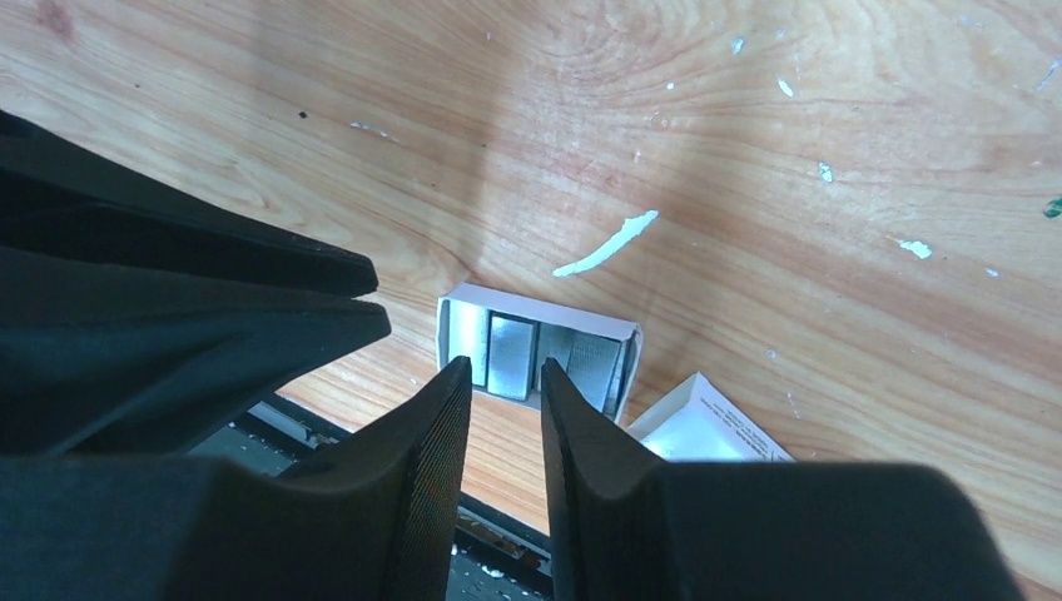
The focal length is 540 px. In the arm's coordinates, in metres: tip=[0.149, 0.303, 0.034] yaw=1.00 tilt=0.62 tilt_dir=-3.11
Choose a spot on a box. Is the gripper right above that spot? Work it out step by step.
Box: at (496, 324)
Going straight down, the gripper lands at: (513, 358)
Offset right in the picture ~ -0.005 m
Offset up in the picture ~ 0.010 m
Picture right, in the arm's axes = (cos(yaw), sin(yaw)) = (cos(1.00), sin(1.00)) = (0.540, 0.841)
Picture up, in the arm's axes = (-sin(yaw), cos(yaw)) = (-0.841, 0.540)
Move = offset right * picture right + offset up * picture up = -0.005 * (0.540, 0.841) + 0.010 * (-0.841, 0.540) = (-0.011, 0.001) m
New position = tip + move = (0.149, 0.303) + (-0.011, 0.001) = (0.138, 0.304) m
Length of the move = sqrt((-0.011)**2 + 0.001**2) = 0.011 m
Lined up (within 0.02 m)? 0.011 < 0.02, so yes
